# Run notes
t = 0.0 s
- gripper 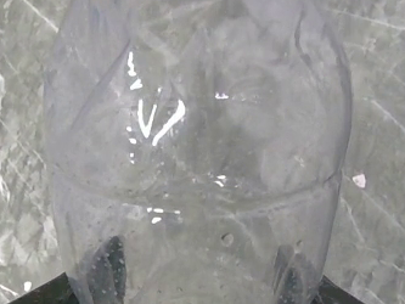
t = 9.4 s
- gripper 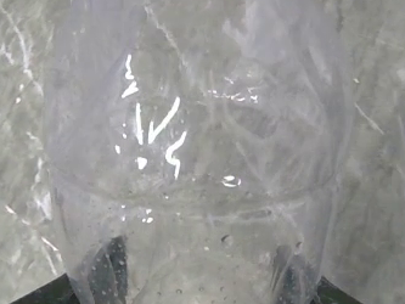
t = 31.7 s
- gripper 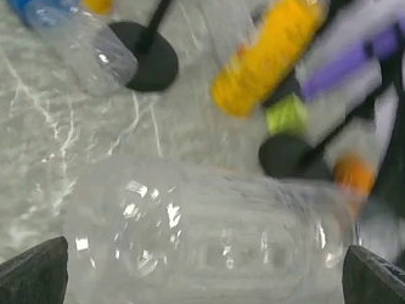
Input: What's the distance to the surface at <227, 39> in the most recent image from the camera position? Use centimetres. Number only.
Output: 72.3
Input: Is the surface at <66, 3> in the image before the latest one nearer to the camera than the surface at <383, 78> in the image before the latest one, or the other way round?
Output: surface at <383, 78> in the image before the latest one
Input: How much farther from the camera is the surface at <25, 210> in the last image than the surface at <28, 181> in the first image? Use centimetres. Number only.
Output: 7.7
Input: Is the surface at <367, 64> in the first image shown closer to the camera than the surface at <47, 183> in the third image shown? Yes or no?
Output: yes
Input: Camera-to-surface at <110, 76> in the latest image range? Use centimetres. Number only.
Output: 55.1
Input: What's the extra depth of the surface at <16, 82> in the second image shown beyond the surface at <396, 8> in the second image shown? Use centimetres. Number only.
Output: 7.3
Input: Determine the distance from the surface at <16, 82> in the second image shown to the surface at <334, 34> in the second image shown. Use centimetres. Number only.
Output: 24.1
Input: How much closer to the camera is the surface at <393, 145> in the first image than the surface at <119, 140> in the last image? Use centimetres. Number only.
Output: 21.2
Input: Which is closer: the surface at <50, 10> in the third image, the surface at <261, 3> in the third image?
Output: surface at <50, 10> in the third image
